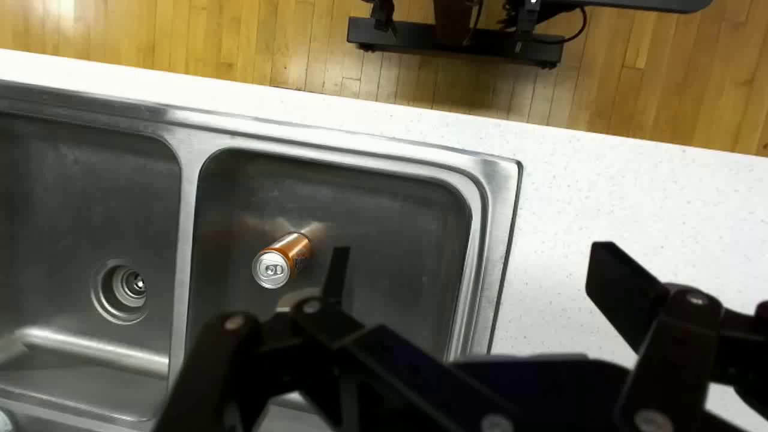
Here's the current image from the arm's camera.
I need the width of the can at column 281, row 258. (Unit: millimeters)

Approximately 57 millimeters.

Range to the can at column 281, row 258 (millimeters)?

Approximately 616 millimeters.

